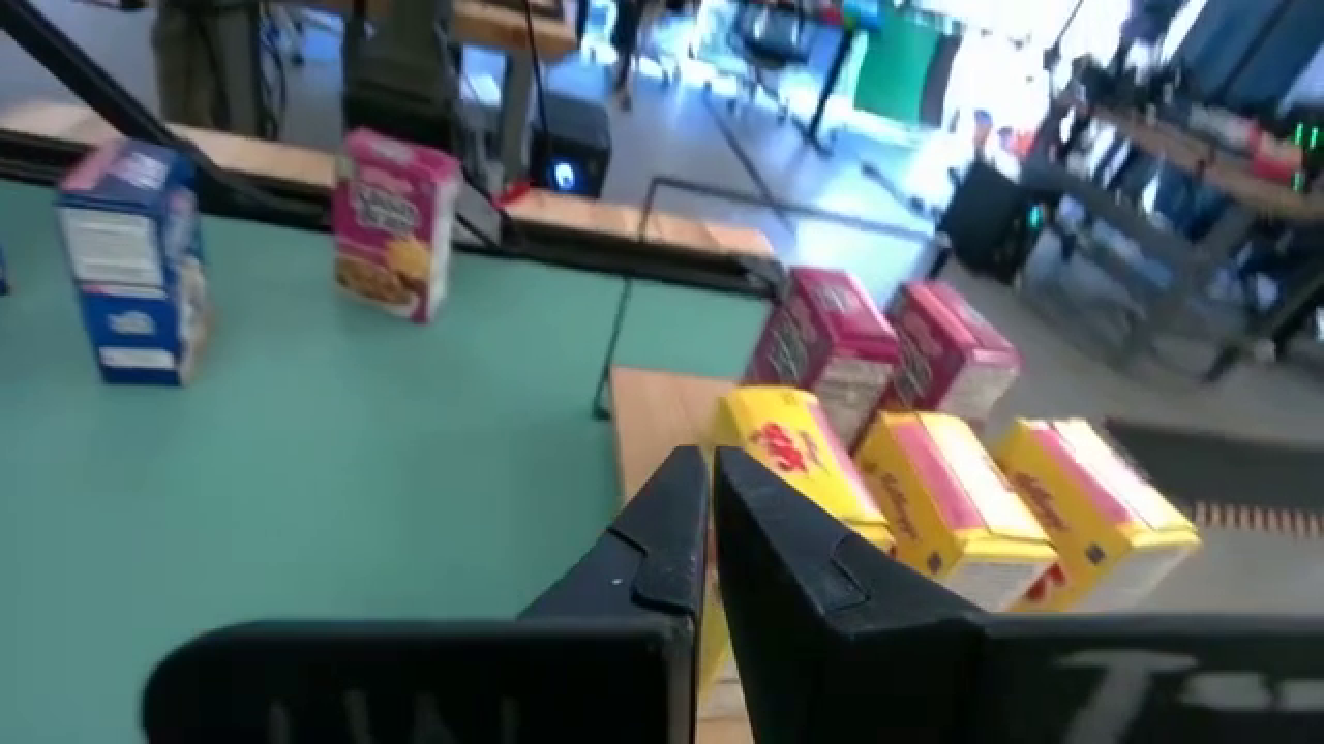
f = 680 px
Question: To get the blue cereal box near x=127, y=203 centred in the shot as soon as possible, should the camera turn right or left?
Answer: Left

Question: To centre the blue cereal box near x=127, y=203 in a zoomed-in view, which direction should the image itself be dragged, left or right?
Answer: Right

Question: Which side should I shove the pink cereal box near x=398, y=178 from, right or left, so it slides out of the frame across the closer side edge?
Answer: Right

